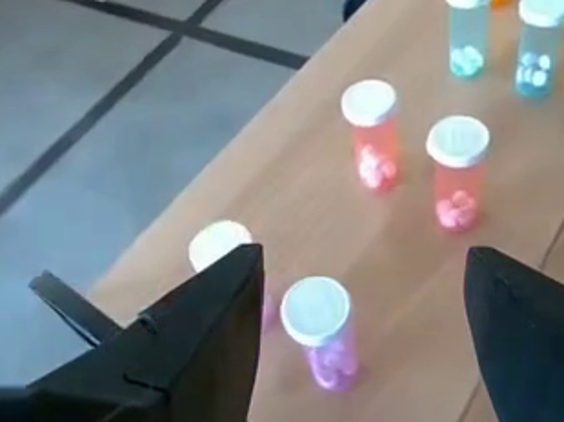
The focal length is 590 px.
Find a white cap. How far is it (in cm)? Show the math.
Pixel: (315, 301)
Edge pixels: (289, 335), (339, 284)
Size in pixels = √((339 - 289)² + (335 - 284)²) = 71 px
Actual size ≈ 2.7 cm
Distance = focal length · actual size / size in pixels = 590 · 2.7 / 71 = 22.4 cm
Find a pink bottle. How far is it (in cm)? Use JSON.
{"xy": [457, 137], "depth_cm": 26.8}
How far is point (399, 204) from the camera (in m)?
0.322
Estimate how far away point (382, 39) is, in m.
0.415
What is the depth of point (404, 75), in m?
0.390
